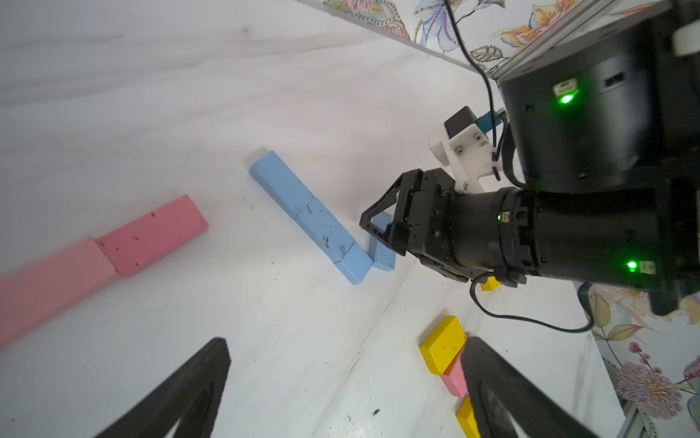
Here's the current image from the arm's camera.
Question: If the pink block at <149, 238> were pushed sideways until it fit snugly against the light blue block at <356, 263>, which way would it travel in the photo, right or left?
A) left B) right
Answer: B

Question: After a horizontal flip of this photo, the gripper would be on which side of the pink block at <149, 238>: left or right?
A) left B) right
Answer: A

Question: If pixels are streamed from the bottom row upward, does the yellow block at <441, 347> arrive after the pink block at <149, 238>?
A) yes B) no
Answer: B

